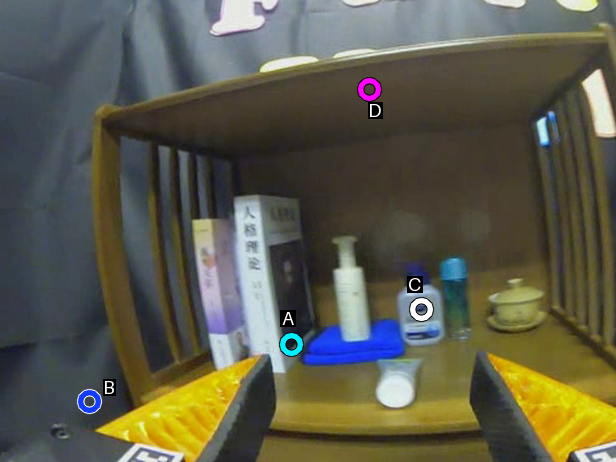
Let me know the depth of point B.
85.9 centimetres
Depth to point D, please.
42.2 centimetres
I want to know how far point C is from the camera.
53.6 centimetres
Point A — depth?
55.8 centimetres
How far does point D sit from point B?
103.8 centimetres
